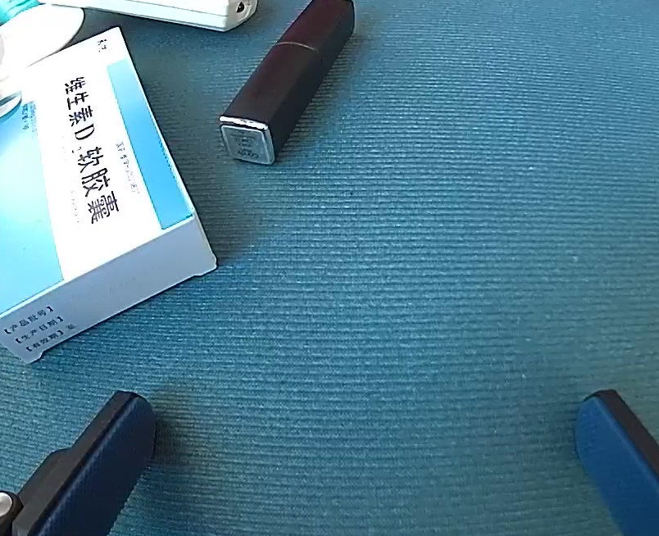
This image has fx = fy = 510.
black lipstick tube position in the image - [293, 78]
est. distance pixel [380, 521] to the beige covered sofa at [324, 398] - beige covered sofa not found
